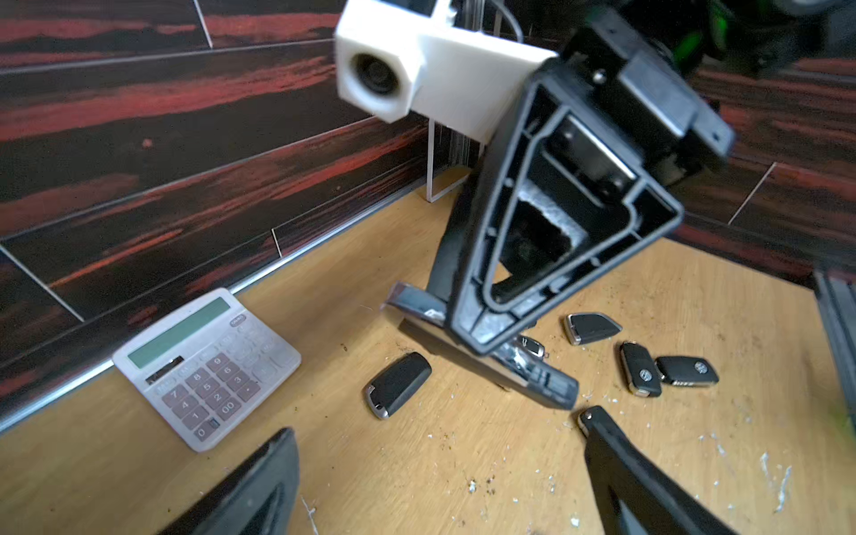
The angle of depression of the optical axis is 42°.
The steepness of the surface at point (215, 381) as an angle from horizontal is 6°.
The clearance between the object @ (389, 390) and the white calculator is 85 mm.
